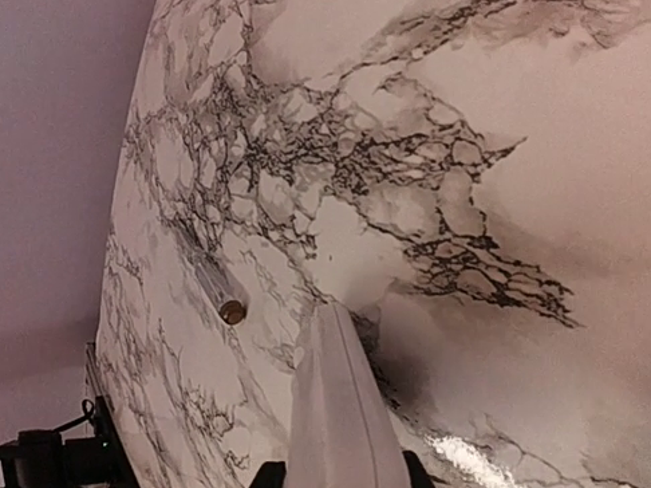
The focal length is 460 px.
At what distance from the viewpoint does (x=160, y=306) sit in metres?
0.38

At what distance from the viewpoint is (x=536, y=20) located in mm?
128

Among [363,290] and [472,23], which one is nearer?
[472,23]

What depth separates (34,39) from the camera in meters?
0.47

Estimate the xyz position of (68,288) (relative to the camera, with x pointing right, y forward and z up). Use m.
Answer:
(-0.381, 0.612, -0.067)

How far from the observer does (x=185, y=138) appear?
0.35 m

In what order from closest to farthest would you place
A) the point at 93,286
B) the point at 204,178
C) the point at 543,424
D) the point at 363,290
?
1. the point at 543,424
2. the point at 363,290
3. the point at 204,178
4. the point at 93,286

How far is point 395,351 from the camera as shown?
6.72 inches

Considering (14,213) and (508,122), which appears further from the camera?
(14,213)

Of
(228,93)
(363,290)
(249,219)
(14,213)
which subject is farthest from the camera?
(14,213)

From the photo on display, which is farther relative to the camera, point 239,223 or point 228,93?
point 228,93

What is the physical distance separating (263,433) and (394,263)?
133 mm

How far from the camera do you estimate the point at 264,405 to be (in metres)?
0.24

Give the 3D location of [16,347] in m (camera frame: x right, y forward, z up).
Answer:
(-0.481, 0.597, -0.162)

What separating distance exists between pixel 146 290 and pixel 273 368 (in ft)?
0.74

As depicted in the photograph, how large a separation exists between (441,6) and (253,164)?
141mm

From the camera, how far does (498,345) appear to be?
13.6 cm

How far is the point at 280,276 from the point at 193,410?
0.16 meters

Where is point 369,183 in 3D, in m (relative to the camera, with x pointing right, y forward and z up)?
(0.018, 0.187, 0.025)

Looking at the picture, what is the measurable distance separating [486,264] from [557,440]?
0.06 meters

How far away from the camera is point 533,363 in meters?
0.13

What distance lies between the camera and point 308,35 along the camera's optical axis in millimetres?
226

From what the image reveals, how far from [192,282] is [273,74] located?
0.16m
